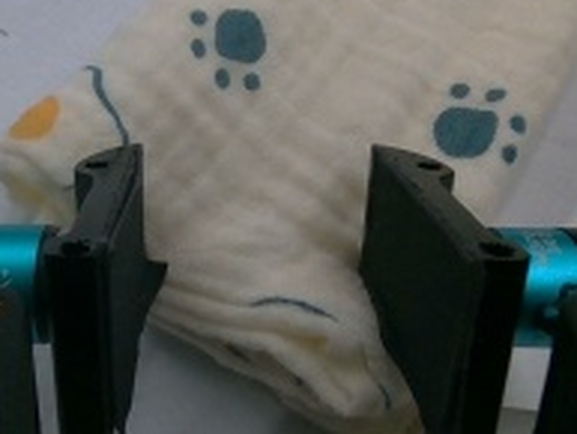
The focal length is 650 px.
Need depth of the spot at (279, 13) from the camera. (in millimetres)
It's 121 millimetres away.
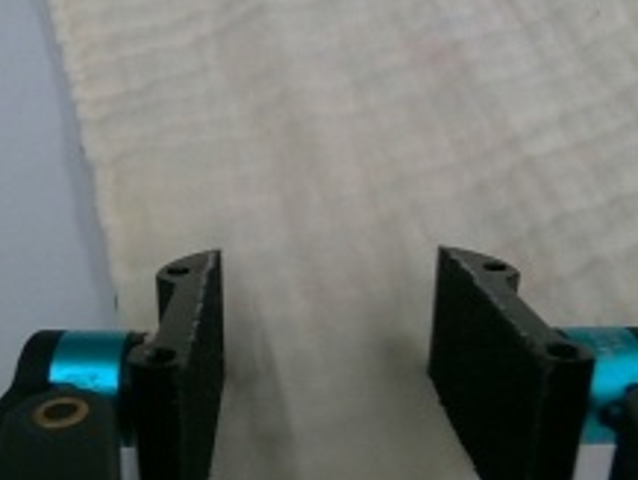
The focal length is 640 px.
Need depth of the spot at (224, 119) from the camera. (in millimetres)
It's 129 millimetres away.
